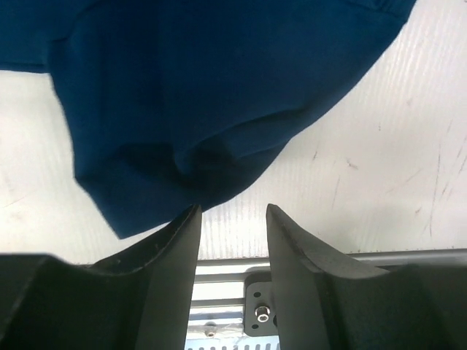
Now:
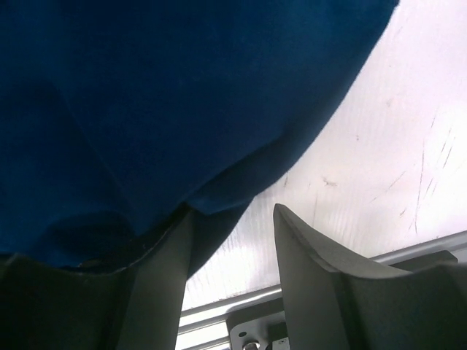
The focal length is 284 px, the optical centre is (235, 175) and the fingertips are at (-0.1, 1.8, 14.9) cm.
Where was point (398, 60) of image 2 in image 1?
[418, 65]
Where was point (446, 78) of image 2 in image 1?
[462, 89]
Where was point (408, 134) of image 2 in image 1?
[425, 134]
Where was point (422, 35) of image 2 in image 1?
[440, 49]
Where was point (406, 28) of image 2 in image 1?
[426, 42]
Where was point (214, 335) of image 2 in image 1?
[232, 294]
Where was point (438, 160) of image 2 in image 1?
[454, 164]
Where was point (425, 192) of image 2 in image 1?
[440, 194]
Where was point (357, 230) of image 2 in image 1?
[373, 218]
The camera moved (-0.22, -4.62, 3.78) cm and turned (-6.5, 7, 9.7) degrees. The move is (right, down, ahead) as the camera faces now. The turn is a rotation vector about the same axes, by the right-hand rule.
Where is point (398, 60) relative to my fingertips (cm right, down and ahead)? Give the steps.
Same point in image 1: (418, 65)
Lens distortion: small
Corrected for the turn = (418, 65) rotated by (6.5, -7, -9.7) degrees = (358, 8)
Parallax in y = 8 - 60 = -52 px
Pixels from centre = 8 - 175 = -167 px
Depth = (focal length × move down - pixels from centre × move ahead) / parallax = (284 × (-4.62) - (-167) × 3.78) / (-52) = (-1312.08 - (-631.26)) / (-52) = -680.82 / (-52) = 13.1 cm
Right of the camera = (x - centre x) × depth / focal length = (398 - 235) × 13.1 / 284 = 7.5 cm
Down from the camera = (y - centre y) × depth / focal length = (60 - 175) × 13.1 / 284 = -5.3 cm
From the fingertips = (right, down, depth) - fingertips = (7.5, -5.3, 13.1) - (-0.1, 1.8, 14.9) = (7.6, -7.1, -1.8) cm
Between the fingers? no
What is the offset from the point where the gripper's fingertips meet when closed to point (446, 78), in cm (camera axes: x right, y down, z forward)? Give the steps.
Same point in image 1: (462, 89)
Lens distortion: small
Corrected for the turn = (462, 89) rotated by (6.5, -7, -9.7) degrees = (400, 28)
Parallax in y = 28 - 78 = -50 px
Pixels from centre = 28 - 175 = -147 px
Depth = (focal length × move down - pixels from centre × move ahead) / parallax = (284 × (-4.62) - (-147) × 3.78) / (-50) = (-1312.08 - (-555.66)) / (-50) = -756.42 / (-50) = 15.1 cm
Right of the camera ≈ 11.4 cm
Down from the camera ≈ -5.2 cm
From the fingertips = (right, down, depth) - fingertips = (11.4, -5.2, 15.1) - (-0.1, 1.8, 14.9) = (11.5, -7.0, 0.2) cm
Between the fingers? no
